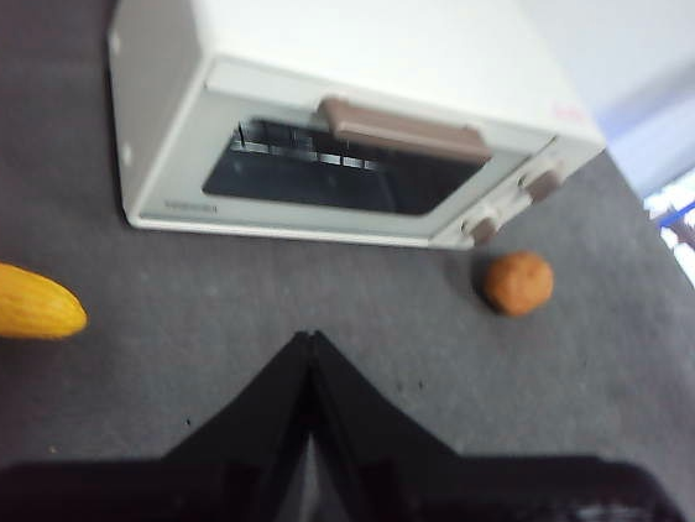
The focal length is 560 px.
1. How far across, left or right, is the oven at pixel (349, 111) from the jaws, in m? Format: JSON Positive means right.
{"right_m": 0.024}
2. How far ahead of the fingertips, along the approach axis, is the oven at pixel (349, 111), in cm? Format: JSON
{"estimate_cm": 24.6}
